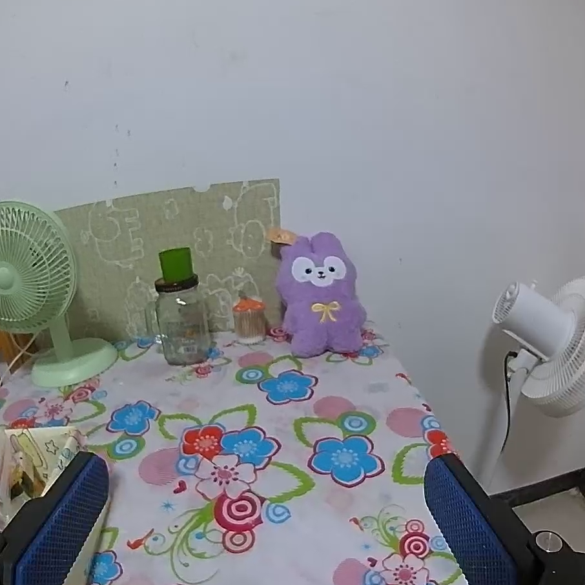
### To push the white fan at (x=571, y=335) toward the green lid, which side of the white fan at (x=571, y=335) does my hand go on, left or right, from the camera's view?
Right

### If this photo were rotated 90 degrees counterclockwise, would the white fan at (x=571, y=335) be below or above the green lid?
Above

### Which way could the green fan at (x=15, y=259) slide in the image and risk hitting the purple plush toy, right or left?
Right

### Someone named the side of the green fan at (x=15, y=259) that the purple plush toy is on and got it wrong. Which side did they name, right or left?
Left

